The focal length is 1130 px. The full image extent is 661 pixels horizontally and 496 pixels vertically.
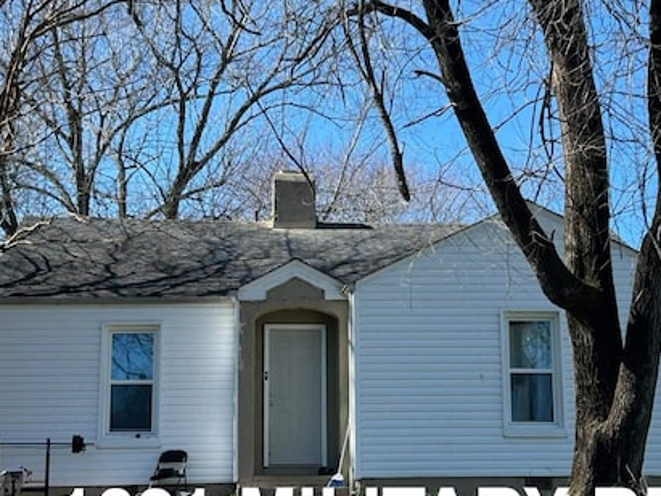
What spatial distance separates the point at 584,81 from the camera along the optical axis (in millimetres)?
8612

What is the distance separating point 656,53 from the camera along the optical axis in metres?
8.80

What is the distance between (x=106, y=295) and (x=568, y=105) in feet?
29.7

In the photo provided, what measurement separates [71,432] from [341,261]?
4.69 m

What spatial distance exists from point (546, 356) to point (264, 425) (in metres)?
4.17

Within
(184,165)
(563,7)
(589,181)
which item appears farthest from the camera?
(184,165)

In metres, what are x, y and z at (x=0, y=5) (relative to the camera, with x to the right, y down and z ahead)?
(-3.39, -2.49, 11.73)

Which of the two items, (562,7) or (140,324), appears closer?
(562,7)

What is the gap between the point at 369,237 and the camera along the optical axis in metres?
18.6

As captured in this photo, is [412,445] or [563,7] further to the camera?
[412,445]

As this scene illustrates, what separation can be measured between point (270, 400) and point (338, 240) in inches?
124

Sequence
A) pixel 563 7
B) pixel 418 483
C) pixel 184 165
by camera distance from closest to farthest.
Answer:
pixel 563 7 < pixel 418 483 < pixel 184 165

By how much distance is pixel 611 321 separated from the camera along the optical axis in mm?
9623

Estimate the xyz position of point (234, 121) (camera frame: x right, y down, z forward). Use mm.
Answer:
(-2149, -2816, 25236)

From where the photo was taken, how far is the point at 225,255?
1780 centimetres

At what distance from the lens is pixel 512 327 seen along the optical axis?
16181 millimetres

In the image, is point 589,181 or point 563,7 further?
point 589,181

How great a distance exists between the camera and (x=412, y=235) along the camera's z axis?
61.1ft

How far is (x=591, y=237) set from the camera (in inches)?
384

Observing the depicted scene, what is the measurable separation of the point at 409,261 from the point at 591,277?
633 cm

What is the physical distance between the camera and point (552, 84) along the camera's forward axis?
8.78 meters

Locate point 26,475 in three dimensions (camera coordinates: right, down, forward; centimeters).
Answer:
(-417, 312, 1569)

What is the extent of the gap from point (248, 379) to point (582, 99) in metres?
8.38
